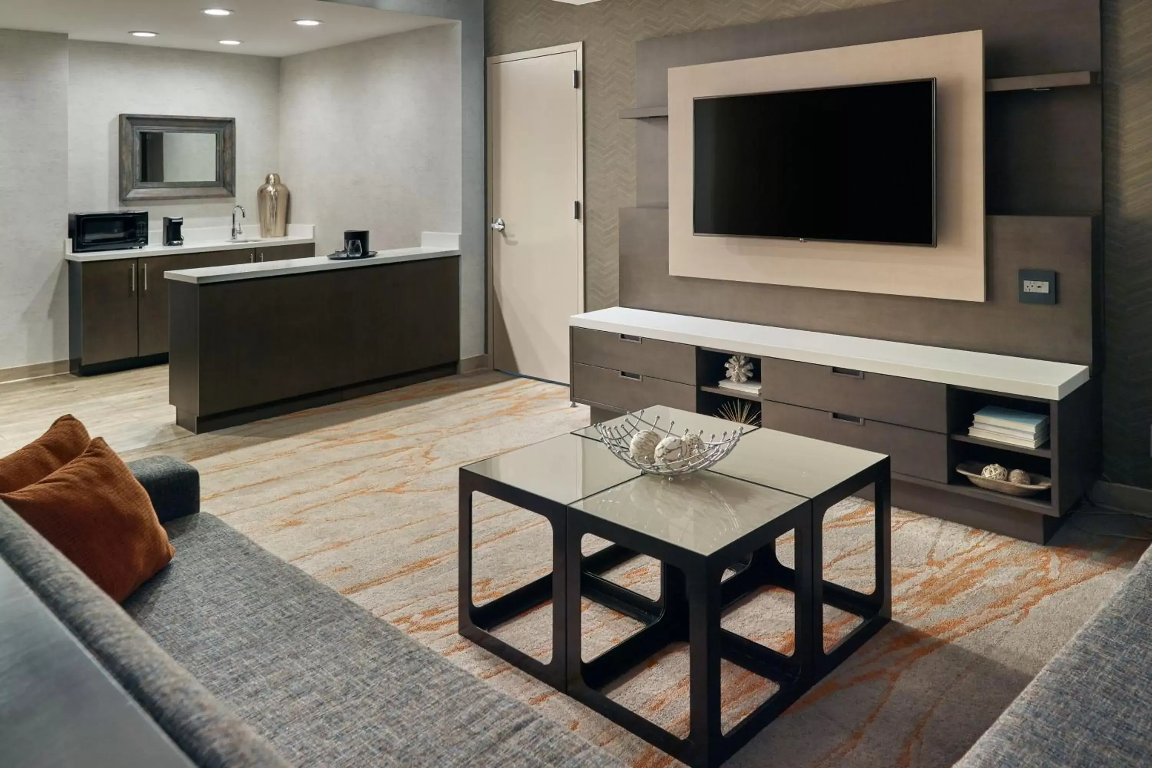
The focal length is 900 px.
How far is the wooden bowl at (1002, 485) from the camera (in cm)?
316.4
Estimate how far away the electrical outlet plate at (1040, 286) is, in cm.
334.8
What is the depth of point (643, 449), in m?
2.422
